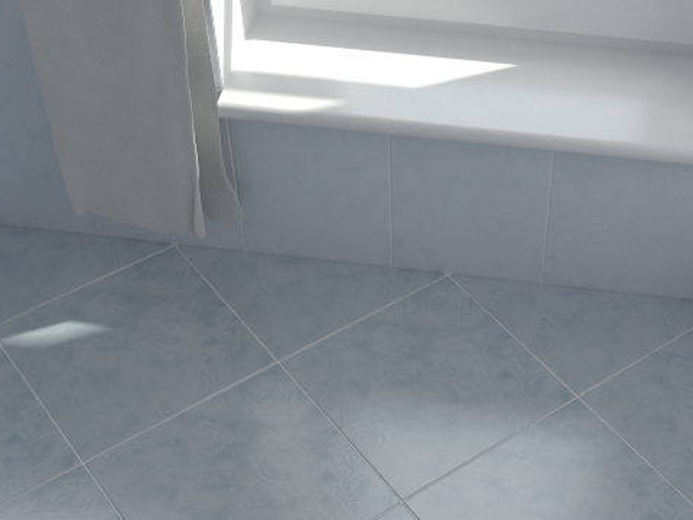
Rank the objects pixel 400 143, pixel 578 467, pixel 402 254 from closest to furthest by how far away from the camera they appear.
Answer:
pixel 578 467
pixel 400 143
pixel 402 254

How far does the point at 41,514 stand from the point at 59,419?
173 mm

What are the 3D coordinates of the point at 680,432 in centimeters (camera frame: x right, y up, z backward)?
(50, -26, -188)

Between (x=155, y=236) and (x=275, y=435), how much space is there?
0.48m

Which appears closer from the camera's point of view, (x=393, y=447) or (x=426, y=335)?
(x=393, y=447)

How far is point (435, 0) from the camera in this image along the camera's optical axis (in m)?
2.01

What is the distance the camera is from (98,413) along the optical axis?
1.96 meters

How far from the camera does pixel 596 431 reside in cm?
189

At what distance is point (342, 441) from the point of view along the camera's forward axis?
190 centimetres

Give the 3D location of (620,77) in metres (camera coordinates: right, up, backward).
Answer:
(0.42, 0.28, -1.97)

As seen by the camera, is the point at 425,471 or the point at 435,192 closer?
the point at 425,471

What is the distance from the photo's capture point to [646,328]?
2.04 m

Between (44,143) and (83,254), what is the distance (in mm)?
204

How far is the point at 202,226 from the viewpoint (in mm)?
2069

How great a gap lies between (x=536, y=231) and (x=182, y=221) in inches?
22.2

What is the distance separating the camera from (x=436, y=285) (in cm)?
213

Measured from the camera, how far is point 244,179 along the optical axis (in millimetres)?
2097

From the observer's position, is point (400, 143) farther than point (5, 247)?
No

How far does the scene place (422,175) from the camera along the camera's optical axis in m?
2.01

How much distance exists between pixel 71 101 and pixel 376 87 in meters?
0.45

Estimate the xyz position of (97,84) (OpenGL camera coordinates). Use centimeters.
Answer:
(-36, 26, -194)

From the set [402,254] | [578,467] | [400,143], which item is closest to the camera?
[578,467]

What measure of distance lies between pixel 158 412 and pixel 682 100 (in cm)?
92
